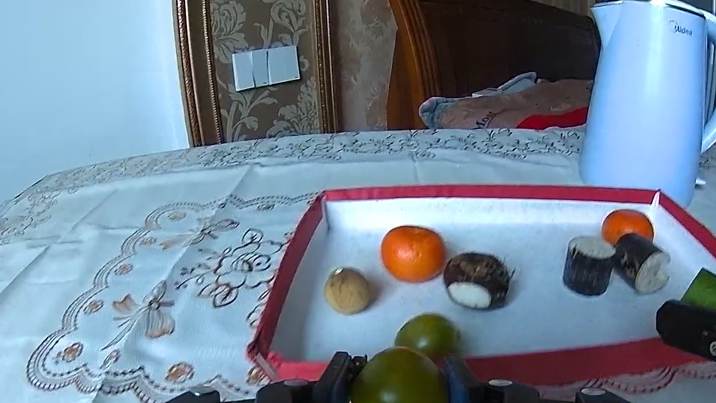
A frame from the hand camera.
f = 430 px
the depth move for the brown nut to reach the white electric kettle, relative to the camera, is farther
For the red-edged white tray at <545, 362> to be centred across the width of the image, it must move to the left.
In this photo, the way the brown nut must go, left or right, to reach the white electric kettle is right.
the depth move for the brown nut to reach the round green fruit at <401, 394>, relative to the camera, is closer
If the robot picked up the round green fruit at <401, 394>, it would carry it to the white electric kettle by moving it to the right in the frame.
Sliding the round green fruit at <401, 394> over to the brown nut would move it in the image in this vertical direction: up.
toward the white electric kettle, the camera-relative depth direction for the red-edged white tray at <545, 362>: farther
